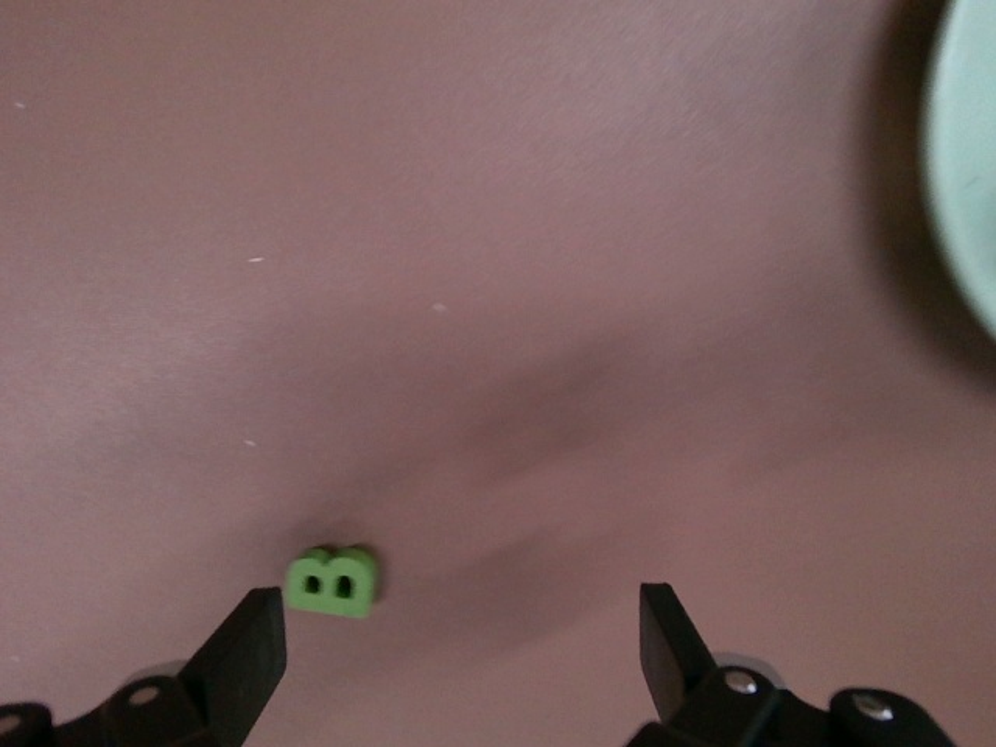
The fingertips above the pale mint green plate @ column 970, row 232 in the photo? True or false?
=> false
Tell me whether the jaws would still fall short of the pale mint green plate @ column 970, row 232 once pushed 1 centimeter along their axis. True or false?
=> true
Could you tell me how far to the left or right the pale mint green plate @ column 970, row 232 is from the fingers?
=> 154 millimeters right
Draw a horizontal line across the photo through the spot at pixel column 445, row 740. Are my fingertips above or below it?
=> above
